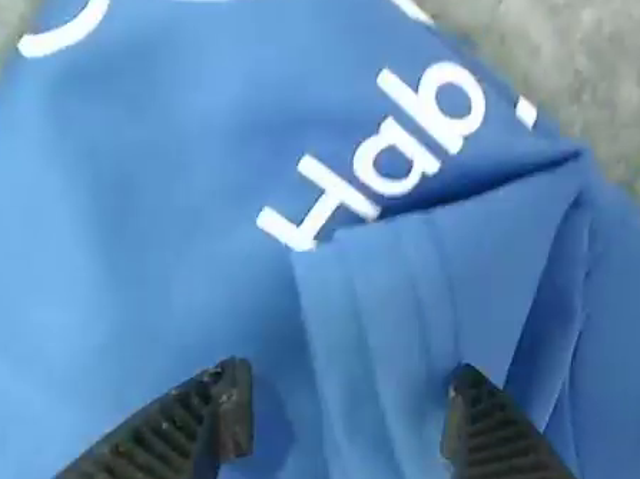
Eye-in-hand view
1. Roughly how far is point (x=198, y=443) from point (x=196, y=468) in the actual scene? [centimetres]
I get 0.5 centimetres.
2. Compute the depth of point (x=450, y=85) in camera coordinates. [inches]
It's about 5.5 inches away.
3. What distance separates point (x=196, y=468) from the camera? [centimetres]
Estimated at 10.1 centimetres.
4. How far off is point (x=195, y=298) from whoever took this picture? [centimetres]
14.3 centimetres, roughly.
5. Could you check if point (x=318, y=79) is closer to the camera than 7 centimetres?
no
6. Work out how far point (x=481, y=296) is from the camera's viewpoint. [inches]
It's roughly 5.2 inches from the lens.
